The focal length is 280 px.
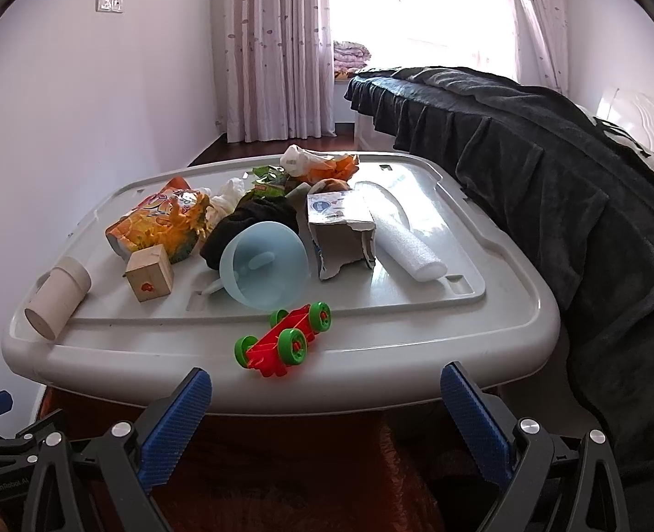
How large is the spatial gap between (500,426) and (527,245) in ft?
0.992

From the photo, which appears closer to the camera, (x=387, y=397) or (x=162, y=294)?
(x=387, y=397)

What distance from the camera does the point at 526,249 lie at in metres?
0.283

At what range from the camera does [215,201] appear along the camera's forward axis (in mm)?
297

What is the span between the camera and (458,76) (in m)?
0.439

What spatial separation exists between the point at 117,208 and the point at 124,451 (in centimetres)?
49.6

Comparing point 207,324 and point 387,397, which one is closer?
point 387,397

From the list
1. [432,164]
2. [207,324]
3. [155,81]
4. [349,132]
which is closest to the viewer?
[207,324]

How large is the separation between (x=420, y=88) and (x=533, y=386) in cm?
66.1

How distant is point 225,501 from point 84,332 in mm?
336

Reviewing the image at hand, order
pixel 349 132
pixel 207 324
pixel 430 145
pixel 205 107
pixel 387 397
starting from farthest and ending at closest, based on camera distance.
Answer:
pixel 349 132
pixel 205 107
pixel 430 145
pixel 207 324
pixel 387 397

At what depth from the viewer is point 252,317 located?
20.4 centimetres

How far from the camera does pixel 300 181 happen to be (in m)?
0.319

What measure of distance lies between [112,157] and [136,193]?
539 millimetres

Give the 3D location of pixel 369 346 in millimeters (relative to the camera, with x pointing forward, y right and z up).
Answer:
(185, 29, -54)

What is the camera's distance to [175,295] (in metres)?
0.226

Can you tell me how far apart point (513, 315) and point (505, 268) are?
68 millimetres

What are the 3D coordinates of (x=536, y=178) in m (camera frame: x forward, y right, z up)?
(0.257, 0.247, 0.111)

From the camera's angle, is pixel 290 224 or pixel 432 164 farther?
pixel 432 164

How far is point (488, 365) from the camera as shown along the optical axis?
0.164m

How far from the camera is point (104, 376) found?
0.152m

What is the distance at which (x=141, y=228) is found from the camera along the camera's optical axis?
26.3 centimetres

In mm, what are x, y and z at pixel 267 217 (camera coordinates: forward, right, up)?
(246, -52, 43)
